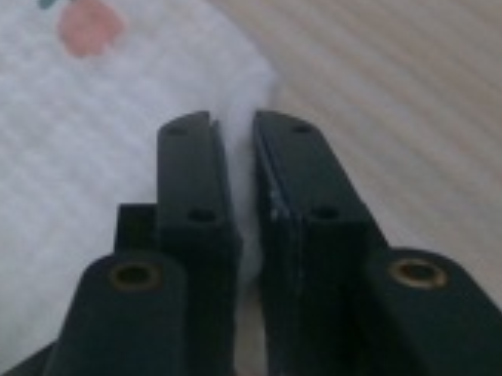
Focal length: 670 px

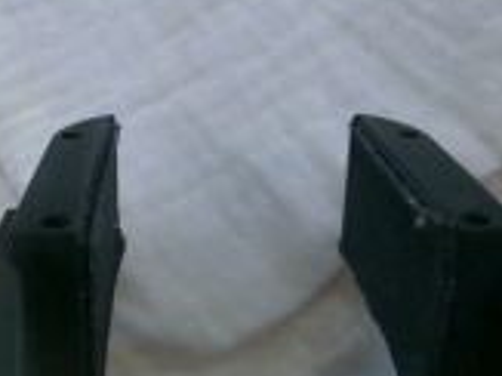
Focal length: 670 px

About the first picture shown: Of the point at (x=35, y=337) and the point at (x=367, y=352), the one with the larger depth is the point at (x=35, y=337).
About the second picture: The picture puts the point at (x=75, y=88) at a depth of 14.3 cm.
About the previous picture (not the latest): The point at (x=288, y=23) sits 14.2 cm from the camera.
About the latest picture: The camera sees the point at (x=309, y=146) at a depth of 13.4 cm.
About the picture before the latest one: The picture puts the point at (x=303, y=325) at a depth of 8.1 cm.
